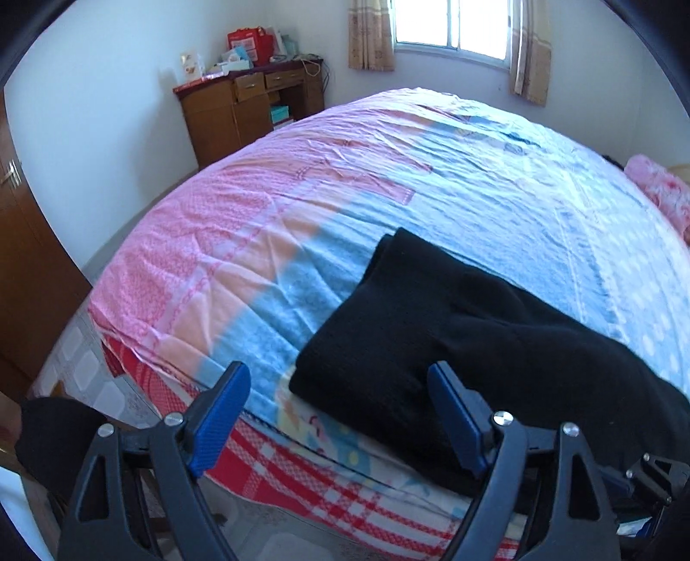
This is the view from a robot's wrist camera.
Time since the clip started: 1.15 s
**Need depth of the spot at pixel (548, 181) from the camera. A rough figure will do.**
35 centimetres

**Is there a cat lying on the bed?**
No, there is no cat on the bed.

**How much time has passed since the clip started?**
1.15 s

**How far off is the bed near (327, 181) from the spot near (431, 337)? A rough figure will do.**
22 centimetres

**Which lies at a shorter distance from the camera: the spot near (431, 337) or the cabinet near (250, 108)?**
the spot near (431, 337)

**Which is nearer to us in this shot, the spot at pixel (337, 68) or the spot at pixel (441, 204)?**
the spot at pixel (441, 204)

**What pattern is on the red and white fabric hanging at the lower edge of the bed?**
It has a red and white checked pattern.

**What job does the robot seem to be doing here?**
Folding a black garment or cloth

